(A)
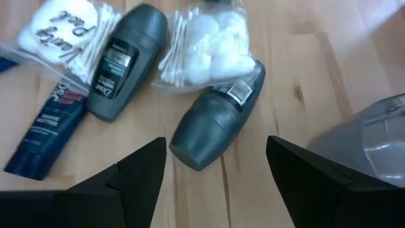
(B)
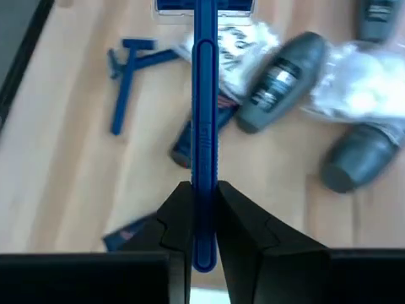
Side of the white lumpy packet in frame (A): left.
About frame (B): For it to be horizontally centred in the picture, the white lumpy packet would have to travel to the left.
